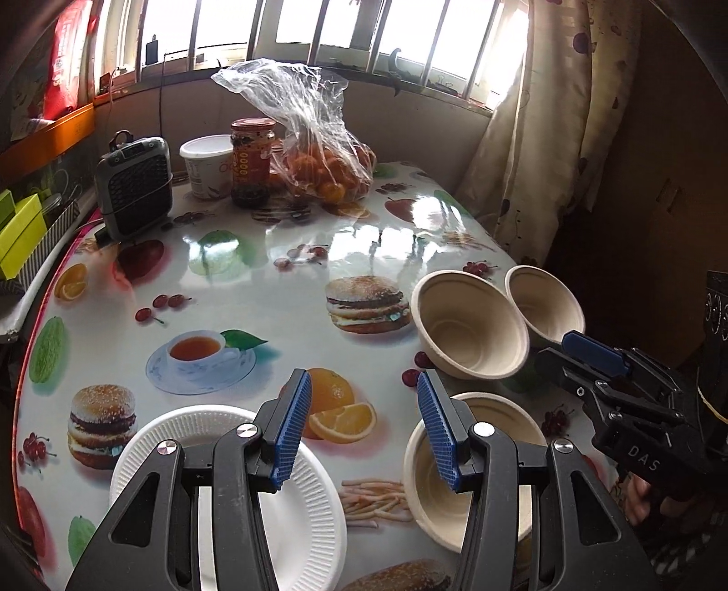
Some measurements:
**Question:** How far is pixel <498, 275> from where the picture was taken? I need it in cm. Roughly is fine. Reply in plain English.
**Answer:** The estimated depth of pixel <498, 275> from the camera is 39 centimetres.

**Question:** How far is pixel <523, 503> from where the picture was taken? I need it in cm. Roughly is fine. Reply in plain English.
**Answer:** The estimated depth of pixel <523, 503> from the camera is 15 centimetres.

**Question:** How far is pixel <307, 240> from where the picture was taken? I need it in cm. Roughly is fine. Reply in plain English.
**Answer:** The estimated depth of pixel <307, 240> from the camera is 36 centimetres.

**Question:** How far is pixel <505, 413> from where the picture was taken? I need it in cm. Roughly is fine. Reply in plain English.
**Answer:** The estimated depth of pixel <505, 413> from the camera is 20 centimetres.

